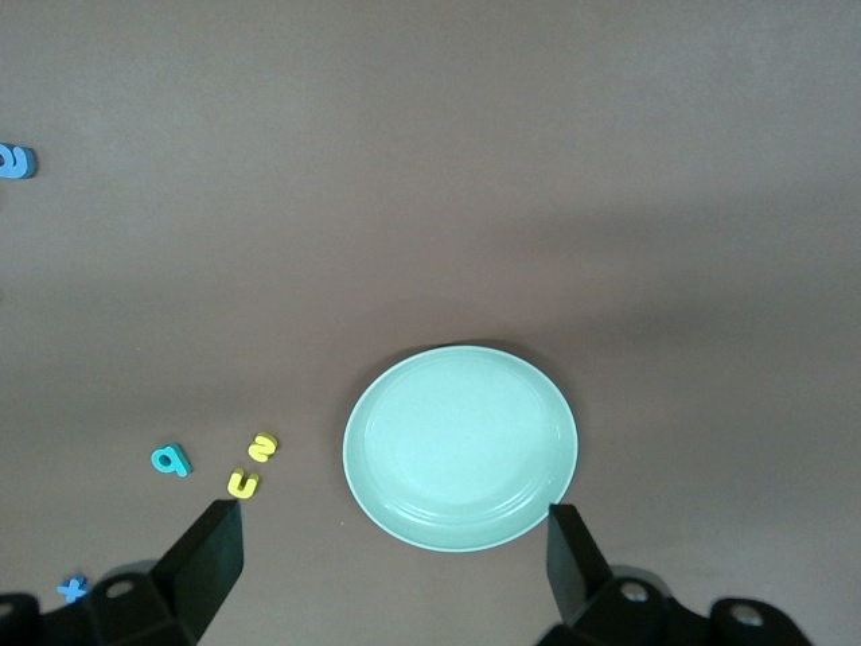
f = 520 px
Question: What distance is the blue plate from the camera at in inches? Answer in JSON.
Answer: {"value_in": 17.9}

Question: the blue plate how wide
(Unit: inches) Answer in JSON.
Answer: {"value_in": 7.7}

